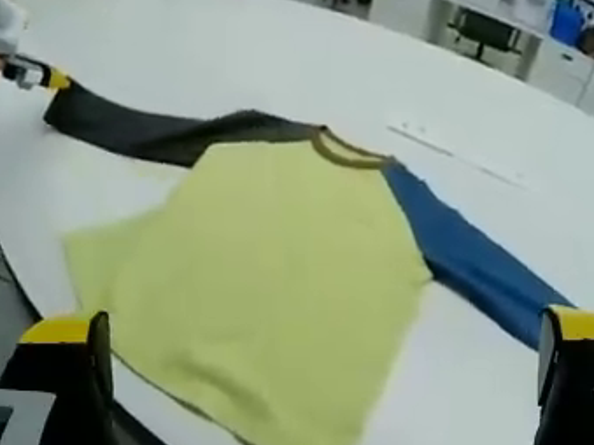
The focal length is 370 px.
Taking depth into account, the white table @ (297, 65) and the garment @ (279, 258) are 0.517 meters apart.
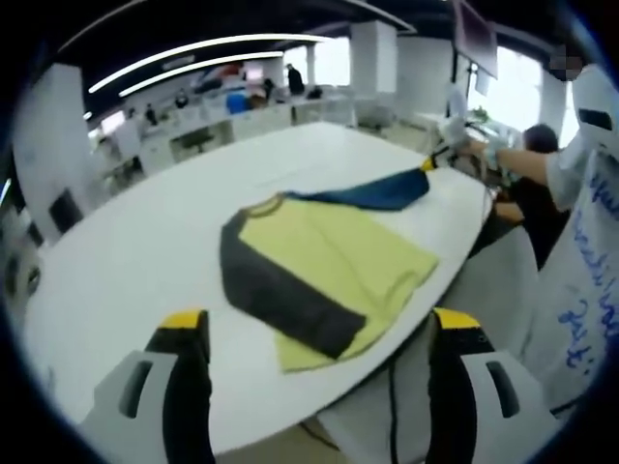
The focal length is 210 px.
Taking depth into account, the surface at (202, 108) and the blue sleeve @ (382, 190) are 2.355 meters apart.
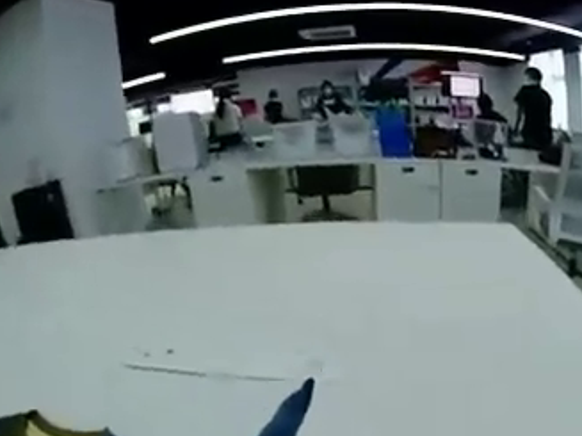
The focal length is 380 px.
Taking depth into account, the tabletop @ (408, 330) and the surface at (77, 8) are 3.508 meters apart.
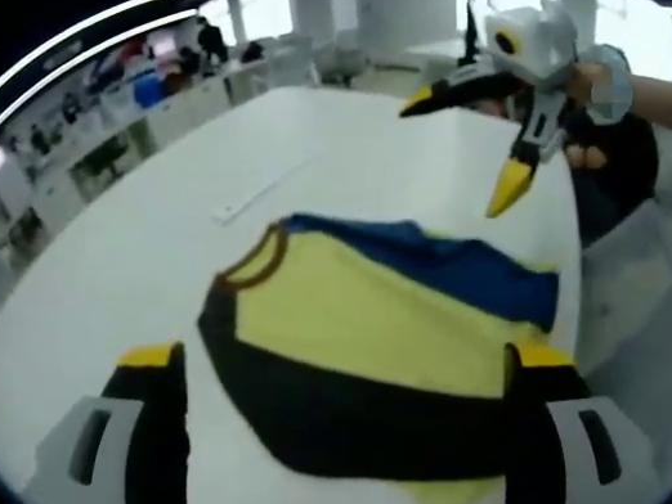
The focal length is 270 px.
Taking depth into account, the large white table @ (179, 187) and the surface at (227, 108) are 2.014 meters apart.
